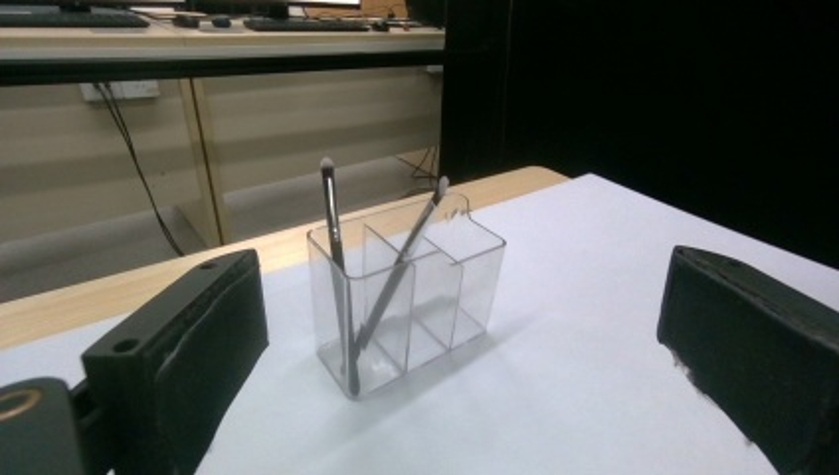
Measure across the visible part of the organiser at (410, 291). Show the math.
Physical span ≈ 11.0 cm
Opposite edges: (386, 212), (429, 360)
Span in pixels = sqrt((429 - 386)^2 + (360 - 212)^2) = 154 px
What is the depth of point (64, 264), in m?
1.35
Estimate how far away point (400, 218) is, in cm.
31.0
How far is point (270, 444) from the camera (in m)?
0.25
